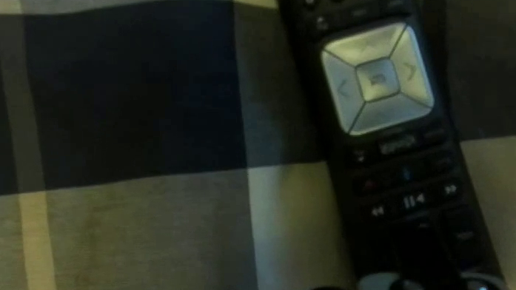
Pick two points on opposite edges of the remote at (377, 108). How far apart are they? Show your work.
Physical size: about 4.4 cm
Opposite edges: (317, 126), (439, 91)
Size in pixels = sqrt((439 - 317)^2 + (126 - 91)^2) = 127 px
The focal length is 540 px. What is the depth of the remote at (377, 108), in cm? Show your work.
Distance from the camera = focal length * physical size / size in pixels = 540 * 4.4 / 127 = 18.7 cm
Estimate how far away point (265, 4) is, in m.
0.201
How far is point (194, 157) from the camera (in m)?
0.196
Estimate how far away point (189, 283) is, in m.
0.196
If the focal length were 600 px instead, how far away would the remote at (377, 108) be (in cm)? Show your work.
Distance from the camera = focal length * physical size / size in pixels = 600 * 4.4 / 127 = 20.8 cm
